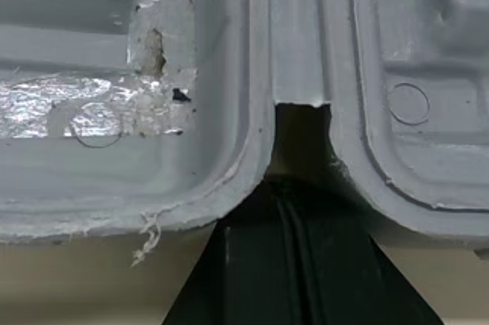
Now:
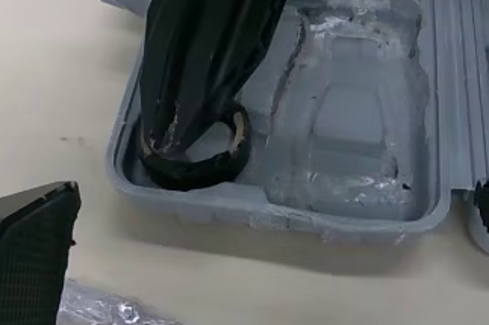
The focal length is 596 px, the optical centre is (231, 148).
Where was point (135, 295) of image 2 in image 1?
out of view
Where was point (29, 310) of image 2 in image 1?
on the gripper
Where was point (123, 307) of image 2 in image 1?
out of view
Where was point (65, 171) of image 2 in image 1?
out of view
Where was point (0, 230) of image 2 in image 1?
on the gripper
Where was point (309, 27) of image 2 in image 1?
out of view
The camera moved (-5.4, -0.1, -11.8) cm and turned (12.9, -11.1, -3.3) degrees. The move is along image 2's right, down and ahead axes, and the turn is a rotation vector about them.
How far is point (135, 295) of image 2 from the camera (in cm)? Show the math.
Same point in image 1: out of view, so can't triangulate
Depth: about 20.3 cm
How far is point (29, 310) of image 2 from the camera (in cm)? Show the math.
Same point in image 1: it moves with the camera, so can't triangulate
Depth: about 8.0 cm
